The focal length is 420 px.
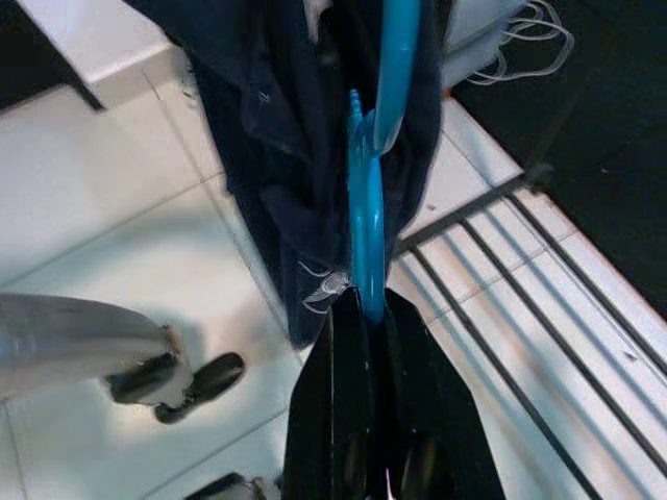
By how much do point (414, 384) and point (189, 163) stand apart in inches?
41.49

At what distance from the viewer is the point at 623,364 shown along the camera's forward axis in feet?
2.552

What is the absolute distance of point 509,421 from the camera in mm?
755

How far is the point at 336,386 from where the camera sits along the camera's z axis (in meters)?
0.071

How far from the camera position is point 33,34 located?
0.930m

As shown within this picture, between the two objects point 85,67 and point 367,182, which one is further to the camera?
point 85,67

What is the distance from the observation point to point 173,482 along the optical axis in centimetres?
77.2

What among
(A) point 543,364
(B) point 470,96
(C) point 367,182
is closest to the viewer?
(C) point 367,182

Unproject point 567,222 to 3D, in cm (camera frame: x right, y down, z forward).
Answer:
(50.6, -4.4, 89.9)

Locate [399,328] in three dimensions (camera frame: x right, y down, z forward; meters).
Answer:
(0.013, 0.017, 0.083)

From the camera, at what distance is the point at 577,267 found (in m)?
0.856

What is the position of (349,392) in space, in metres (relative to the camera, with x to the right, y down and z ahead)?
(0.003, 0.025, 0.070)

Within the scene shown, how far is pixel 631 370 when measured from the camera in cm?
77.3

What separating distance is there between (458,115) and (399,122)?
3.351 ft

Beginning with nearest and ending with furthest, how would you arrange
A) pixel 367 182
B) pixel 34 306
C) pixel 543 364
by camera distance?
pixel 367 182 → pixel 34 306 → pixel 543 364

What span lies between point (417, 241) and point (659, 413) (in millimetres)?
521

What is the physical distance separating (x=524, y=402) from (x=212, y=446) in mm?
578

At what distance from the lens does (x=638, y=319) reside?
0.812 meters

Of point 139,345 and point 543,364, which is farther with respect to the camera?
point 543,364

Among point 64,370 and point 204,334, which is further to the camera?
point 204,334

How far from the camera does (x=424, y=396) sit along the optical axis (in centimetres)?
7.0

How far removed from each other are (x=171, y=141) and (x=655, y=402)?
1.165 meters

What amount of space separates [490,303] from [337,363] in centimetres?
83.7
